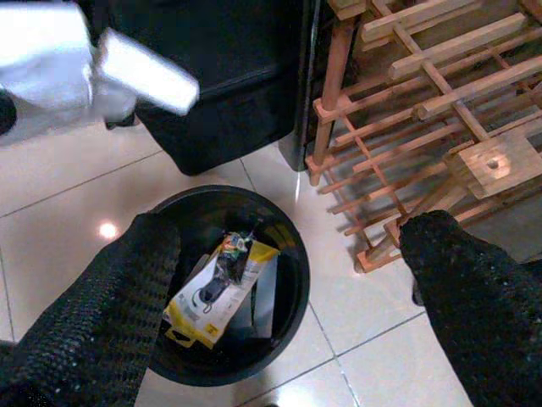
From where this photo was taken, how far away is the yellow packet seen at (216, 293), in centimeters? 54.5
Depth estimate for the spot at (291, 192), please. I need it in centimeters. 74.2
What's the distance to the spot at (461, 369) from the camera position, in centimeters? 7.3
